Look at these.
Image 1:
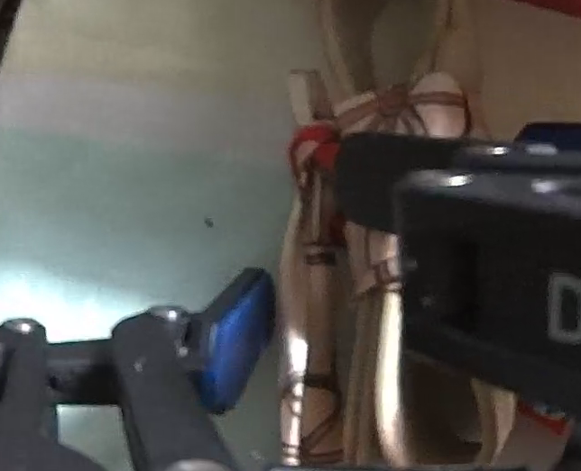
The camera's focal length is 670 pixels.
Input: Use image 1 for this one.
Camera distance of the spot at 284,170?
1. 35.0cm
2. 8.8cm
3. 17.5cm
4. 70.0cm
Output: 3
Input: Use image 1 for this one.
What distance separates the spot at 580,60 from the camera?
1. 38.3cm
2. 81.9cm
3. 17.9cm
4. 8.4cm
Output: 3
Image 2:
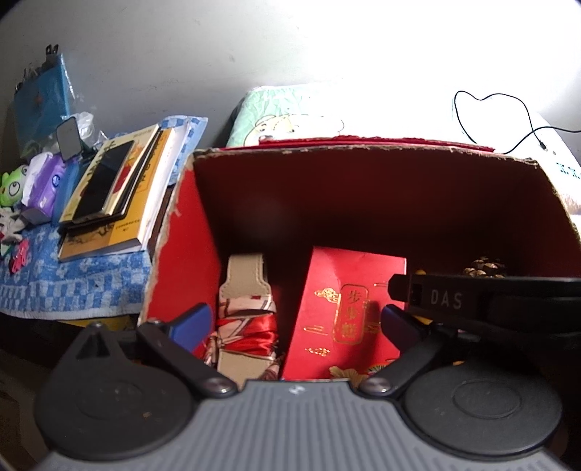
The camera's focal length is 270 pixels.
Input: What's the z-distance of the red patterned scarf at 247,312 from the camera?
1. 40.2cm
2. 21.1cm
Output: 2
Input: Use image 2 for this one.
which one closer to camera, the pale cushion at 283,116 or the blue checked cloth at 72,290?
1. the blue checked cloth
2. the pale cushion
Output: 1
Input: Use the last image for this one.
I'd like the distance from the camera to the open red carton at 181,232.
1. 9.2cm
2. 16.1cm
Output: 2
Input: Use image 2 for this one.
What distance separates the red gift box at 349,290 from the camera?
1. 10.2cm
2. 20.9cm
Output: 2
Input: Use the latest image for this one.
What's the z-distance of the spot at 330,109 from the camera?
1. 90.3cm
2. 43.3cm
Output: 2
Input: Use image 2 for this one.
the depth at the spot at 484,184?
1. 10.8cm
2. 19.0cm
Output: 2
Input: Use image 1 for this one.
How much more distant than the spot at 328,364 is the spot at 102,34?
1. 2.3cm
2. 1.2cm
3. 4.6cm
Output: 3
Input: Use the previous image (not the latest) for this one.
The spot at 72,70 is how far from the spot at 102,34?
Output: 1.3cm
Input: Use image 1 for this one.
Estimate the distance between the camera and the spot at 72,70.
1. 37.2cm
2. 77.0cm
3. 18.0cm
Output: 3
